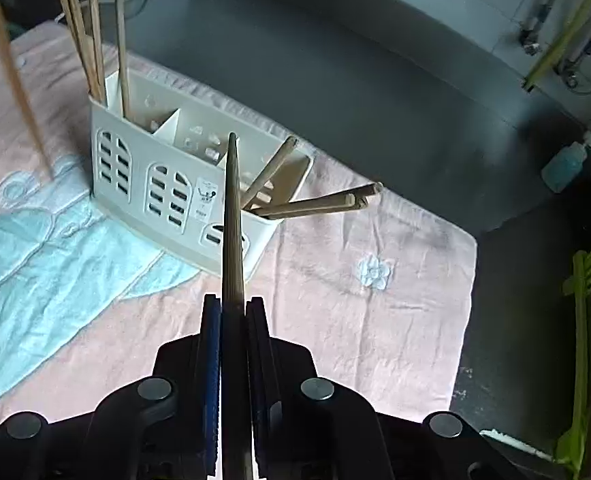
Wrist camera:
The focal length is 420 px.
Question: How far back from the lens is pixel (368,218), in cm? Number only.
Answer: 54.5

Question: Find the depth of pixel (492,375). Report lengths in cm. Number only.
Answer: 49.6

Question: Pixel (366,21) is how far from the camera, in cm? Number only.
Answer: 91.9

Question: Under 20cm from the camera, pixel (332,457)? Reply YES or NO.
Answer: YES

